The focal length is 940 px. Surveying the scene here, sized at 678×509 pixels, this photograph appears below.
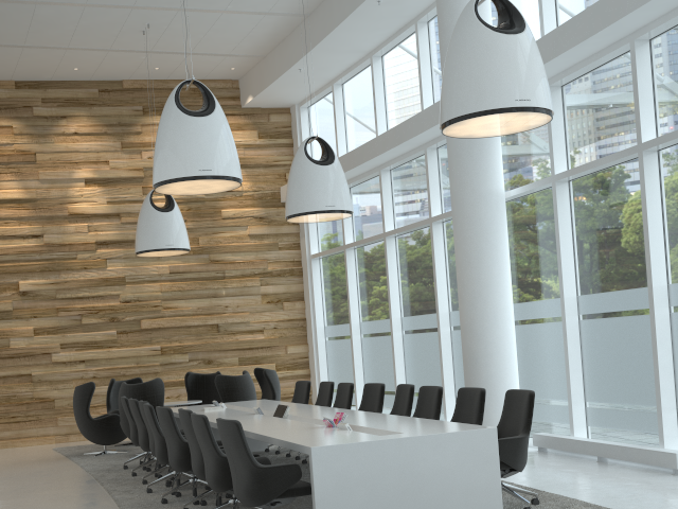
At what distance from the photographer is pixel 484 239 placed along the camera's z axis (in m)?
11.6

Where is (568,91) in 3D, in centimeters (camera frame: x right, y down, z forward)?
(259, -182, 1112)

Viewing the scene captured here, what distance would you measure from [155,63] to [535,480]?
1107 centimetres

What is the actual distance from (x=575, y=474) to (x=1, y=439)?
11.1m

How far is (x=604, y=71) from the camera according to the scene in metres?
10.5

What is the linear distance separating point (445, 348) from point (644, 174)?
502 cm

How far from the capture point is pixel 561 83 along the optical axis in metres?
11.1

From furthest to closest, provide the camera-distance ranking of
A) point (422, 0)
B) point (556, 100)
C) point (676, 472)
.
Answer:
1. point (422, 0)
2. point (556, 100)
3. point (676, 472)

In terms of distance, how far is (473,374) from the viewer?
37.8 ft

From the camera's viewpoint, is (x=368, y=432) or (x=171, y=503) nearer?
(x=368, y=432)

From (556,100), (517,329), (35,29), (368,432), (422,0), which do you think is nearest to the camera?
(368,432)

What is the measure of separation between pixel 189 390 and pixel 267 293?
9.73 ft

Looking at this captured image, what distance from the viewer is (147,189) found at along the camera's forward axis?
17766 mm

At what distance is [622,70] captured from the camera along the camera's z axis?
10.2 meters

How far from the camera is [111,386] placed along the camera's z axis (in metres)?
15.3

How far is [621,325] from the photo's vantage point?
1024 centimetres

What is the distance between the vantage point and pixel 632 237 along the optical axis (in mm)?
10043

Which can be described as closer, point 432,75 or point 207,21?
point 432,75

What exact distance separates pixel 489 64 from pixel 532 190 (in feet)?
14.9

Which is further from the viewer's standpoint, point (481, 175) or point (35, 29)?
point (35, 29)

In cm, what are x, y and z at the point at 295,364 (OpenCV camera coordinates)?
(-86, 215, 1832)

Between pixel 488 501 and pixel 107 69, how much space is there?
1252cm

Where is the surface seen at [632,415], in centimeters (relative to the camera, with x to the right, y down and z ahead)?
(311, 171, 1007)
